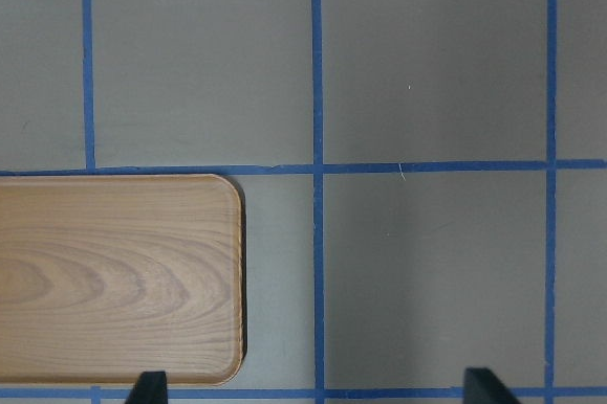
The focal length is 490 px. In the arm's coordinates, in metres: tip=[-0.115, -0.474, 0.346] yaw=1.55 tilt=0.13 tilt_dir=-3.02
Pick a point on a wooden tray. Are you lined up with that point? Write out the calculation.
Wooden tray: at (93, 278)
Spot straight below the gripper: (295, 267)
Gap right in the image ≈ -0.217 m
Gap up in the image ≈ -0.009 m
Image right, in the arm's axes = (cos(yaw), sin(yaw)) = (cos(1.55), sin(1.55)) = (0.021, 1.000)
Image up, in the arm's axes = (-sin(yaw), cos(yaw)) = (-1.000, 0.021)
Move = gap right · image right + gap up · image up = -0.217 · (0.021, 1.000) + (-0.009) · (-1.000, 0.021) = (0.004, -0.217) m
New position = tip + move = (-0.115, -0.474) + (0.004, -0.217) = (-0.111, -0.691) m
Length of the move = √(0.004² + (-0.217)²) = 0.217 m
Lined up (within 0.02 m)? 0.217 ≥ 0.02, so no
